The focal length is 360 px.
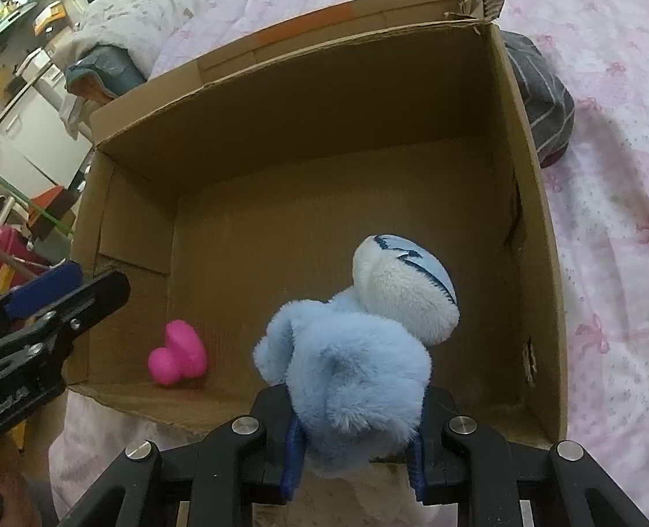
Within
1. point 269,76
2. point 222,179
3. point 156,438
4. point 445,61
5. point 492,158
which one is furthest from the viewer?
point 222,179

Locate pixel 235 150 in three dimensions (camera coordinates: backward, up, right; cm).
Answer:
(-25.0, 8.3, -6.7)

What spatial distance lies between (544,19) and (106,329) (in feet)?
1.909

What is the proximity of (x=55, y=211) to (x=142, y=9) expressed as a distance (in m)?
1.296

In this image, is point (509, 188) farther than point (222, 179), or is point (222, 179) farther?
point (222, 179)

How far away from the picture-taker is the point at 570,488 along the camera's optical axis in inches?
1.87

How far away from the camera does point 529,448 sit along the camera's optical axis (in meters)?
0.066

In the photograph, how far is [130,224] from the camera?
260mm

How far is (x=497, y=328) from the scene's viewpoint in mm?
183

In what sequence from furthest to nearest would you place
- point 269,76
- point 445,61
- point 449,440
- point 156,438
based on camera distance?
1. point 156,438
2. point 269,76
3. point 445,61
4. point 449,440

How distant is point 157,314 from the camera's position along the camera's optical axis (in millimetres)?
282

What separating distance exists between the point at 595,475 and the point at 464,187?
0.639 ft

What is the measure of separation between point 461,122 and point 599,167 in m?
0.124

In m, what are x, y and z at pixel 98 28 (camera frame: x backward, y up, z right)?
(-0.400, 0.385, -0.385)

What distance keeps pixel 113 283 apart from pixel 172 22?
2.028ft

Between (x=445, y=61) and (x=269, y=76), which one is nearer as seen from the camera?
(x=445, y=61)

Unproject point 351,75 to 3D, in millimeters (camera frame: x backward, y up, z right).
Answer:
(-172, 101, 13)

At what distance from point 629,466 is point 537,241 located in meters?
0.140

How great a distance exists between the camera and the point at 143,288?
0.271 m

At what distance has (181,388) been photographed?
0.240m

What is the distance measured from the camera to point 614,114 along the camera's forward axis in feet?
0.668

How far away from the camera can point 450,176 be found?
220mm

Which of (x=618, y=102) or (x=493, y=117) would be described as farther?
(x=618, y=102)
